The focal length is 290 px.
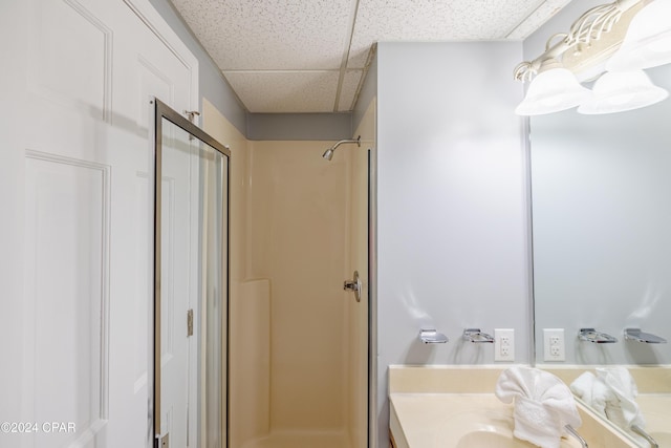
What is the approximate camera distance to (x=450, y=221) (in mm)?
1212

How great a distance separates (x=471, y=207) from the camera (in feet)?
3.98

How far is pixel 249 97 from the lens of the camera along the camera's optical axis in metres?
1.80

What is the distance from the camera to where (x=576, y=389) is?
1.02 m

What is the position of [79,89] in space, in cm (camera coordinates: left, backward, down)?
(58, -65, -30)

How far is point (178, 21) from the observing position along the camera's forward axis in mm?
1052

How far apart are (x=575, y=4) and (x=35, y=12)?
4.90ft

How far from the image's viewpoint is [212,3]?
3.24ft

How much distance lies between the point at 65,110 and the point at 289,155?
1536mm

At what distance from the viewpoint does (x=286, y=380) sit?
2098 millimetres

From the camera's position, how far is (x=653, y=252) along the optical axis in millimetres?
783

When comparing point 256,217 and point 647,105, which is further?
point 256,217

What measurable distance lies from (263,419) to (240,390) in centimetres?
36

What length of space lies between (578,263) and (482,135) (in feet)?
1.98

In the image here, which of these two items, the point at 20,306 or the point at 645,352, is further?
the point at 645,352

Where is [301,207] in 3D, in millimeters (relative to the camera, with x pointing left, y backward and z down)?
(251, -2129, -124)

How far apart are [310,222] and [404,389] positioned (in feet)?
4.15

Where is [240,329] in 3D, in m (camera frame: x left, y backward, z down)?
(0.61, -1.85, 0.68)

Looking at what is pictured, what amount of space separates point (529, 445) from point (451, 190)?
894 millimetres

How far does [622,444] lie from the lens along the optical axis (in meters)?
0.82

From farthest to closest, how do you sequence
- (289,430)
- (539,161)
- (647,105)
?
(289,430) > (539,161) > (647,105)

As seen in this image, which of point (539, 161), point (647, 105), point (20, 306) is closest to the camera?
point (20, 306)

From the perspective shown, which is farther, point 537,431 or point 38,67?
point 537,431
